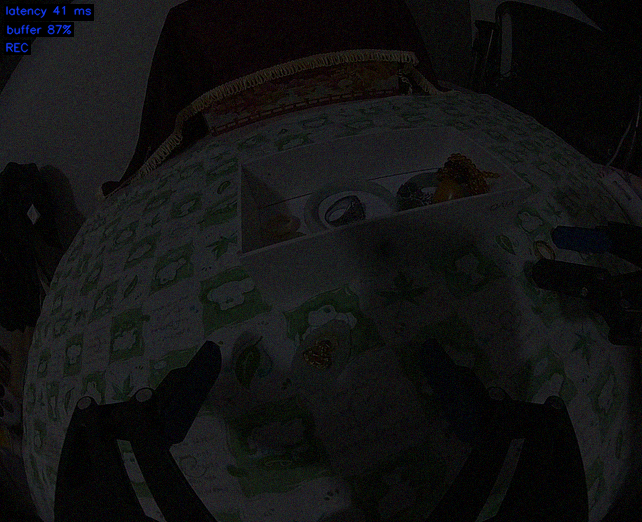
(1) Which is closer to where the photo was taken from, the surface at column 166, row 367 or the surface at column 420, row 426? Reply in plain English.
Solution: The surface at column 420, row 426, by the look of it.
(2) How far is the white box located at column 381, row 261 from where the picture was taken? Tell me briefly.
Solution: Roughly 5.3 inches.
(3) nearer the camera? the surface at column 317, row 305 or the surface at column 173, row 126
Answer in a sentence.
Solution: It's the surface at column 317, row 305.
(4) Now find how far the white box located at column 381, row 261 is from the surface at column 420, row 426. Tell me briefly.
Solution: About 3.5 inches, straight-line.
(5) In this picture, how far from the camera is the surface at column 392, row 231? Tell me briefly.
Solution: Approximately 4.6 inches.
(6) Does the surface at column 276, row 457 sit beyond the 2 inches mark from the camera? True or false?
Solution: True.
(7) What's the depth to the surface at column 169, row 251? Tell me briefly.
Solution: Depth: 7.1 inches.
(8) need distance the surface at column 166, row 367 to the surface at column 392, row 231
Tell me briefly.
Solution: Straight line: 5.8 inches.
